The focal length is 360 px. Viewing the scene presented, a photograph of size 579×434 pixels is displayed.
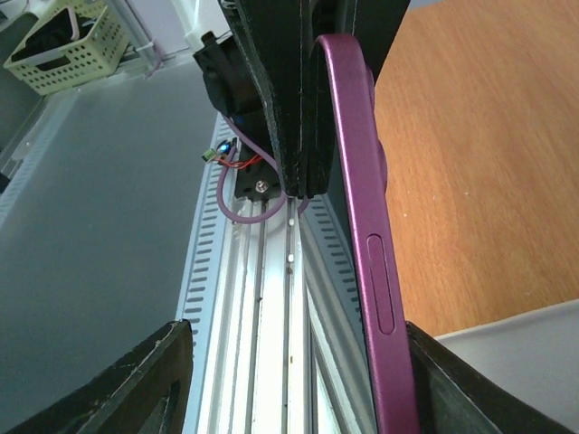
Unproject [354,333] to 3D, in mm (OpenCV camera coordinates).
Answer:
(56, 99, 296)

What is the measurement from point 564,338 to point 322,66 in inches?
10.87

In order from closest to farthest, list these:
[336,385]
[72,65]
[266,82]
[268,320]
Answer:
[266,82]
[336,385]
[268,320]
[72,65]

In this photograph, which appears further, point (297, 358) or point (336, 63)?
point (297, 358)

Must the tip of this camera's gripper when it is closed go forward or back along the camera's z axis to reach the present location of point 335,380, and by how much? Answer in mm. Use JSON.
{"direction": "forward", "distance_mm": 182}

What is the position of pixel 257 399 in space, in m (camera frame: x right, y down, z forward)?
(-0.024, 0.149, 0.285)

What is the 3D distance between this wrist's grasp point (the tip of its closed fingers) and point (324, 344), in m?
0.217

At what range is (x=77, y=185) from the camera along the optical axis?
0.533 meters

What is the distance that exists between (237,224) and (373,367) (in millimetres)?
340

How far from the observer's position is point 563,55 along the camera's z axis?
1.314 ft

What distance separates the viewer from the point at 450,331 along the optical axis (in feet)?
0.895

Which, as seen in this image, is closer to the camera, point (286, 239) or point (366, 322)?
point (366, 322)

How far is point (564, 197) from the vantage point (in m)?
0.306

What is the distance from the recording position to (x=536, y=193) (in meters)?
0.316

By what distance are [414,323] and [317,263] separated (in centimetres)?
10.3

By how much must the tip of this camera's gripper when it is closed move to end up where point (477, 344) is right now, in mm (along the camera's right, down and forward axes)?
(140, 62, 165)

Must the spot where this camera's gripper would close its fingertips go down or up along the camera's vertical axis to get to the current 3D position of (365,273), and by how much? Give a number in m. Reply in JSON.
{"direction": "up", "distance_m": 0.023}

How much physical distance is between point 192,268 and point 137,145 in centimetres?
27.2

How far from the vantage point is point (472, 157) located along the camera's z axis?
35.8cm

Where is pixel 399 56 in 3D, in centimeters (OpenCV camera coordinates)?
(15.6, -21.9, 48.9)

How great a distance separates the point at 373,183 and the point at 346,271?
0.271 metres

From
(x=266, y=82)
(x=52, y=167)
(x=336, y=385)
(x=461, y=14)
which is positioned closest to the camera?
(x=266, y=82)

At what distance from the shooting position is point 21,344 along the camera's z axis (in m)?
0.390

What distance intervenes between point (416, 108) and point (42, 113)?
72.7cm

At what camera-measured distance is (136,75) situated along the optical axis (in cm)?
69.4

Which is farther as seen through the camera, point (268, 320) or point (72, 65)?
point (72, 65)

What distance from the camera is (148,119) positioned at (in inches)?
22.91
